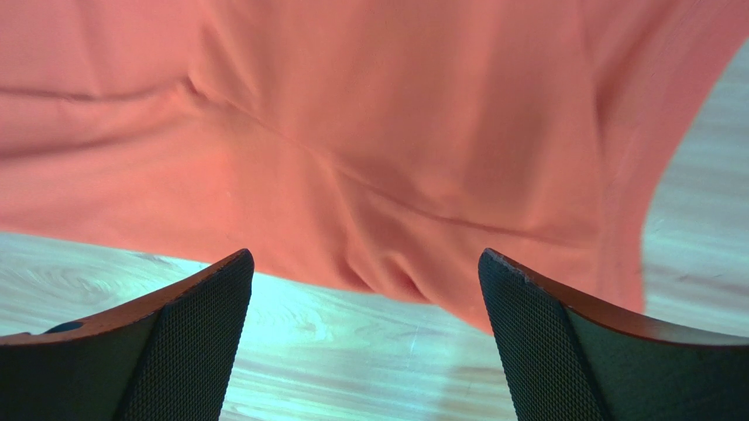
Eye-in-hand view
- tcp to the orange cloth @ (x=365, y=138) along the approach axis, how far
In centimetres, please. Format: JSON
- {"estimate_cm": 7.0}
